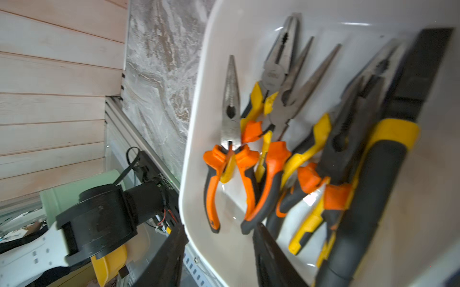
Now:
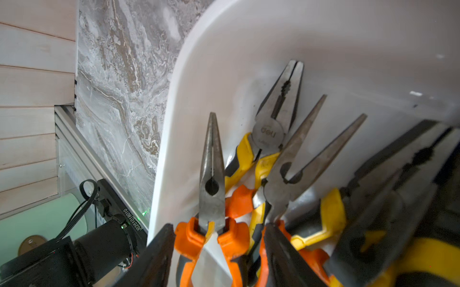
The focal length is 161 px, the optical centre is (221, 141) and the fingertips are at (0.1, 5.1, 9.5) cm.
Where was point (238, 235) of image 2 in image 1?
[250, 154]
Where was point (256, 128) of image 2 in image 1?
[264, 74]
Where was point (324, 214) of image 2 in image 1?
[316, 132]
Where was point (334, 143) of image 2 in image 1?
[319, 68]
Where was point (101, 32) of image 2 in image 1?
[147, 28]
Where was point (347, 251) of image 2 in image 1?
[330, 148]
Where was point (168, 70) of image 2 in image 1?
[198, 48]
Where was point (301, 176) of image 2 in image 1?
[295, 98]
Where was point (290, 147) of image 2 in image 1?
[288, 78]
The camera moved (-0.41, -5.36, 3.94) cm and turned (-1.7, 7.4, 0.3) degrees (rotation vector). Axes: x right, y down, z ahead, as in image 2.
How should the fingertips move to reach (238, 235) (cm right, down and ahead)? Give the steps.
Match in image 1: (250, 154)
Lens distortion: small
Without the rotation = (250, 154) rotated by (1.7, -7.4, -0.3) degrees = (229, 149)
Shift in y = 149 - 235 = -86 px
Pixels from centre = 149 - 141 = 8 px
Depth = (focal length · move down - pixels from centre · move ahead) / shift = (161 · (-5.36) - 8 · 3.94) / (-86) = (-862.96 - 31.52) / (-86) = -894.48 / (-86) = 10.4 cm
Right of the camera ≈ 1.1 cm
Down from the camera ≈ 5.7 cm
Offset = (right, down, depth) - fingertips = (1.1, 5.7, 10.4) - (0.1, 5.1, 9.5) = (1.0, 0.6, 0.9) cm
If I closed now, would that point be between the fingertips? maybe
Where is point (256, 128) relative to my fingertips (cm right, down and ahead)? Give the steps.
Match in image 1: (264, 74)
Lens distortion: small, but non-square pixels can throw off triangulation
Depth ≈ 10.7 cm
Right of the camera = (x - centre x) · depth / focal length = (256 - 221) · 10.7 / 161 = 2.3 cm
Down from the camera = (y - centre y) · depth / focal length = (128 - 141) · 10.7 / 161 = -0.9 cm
Offset = (right, down, depth) - fingertips = (2.3, -0.9, 10.7) - (0.1, 5.1, 9.5) = (2.2, -6.0, 1.2) cm
If I closed now, would that point be between the fingertips? no
